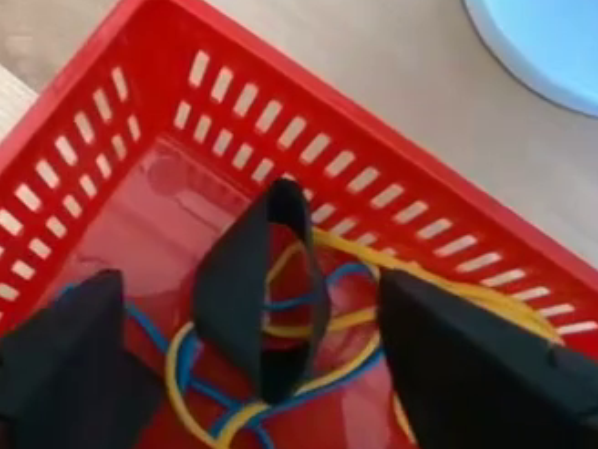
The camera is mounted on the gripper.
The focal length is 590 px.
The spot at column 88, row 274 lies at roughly 16.4 cm from the camera.
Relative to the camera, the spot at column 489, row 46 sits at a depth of 21.7 cm.
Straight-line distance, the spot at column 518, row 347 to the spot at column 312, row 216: 10.0 cm.
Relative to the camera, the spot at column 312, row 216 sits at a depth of 17.7 cm.
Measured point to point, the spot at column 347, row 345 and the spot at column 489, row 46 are 11.7 cm apart.
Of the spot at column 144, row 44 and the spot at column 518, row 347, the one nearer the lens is the spot at column 518, row 347.
